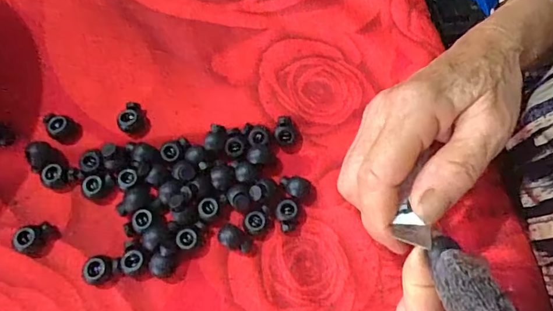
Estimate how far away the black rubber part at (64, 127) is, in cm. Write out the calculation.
Opposite edges: (45, 128), (81, 128)
Physical size ~ 2.3 cm
Apparent size = 81 - 45 = 36 px
Focal length ~ 430 px
Depth = focal length * physical size / apparent size = 430 * 2.3 / 36 = 27.5 cm
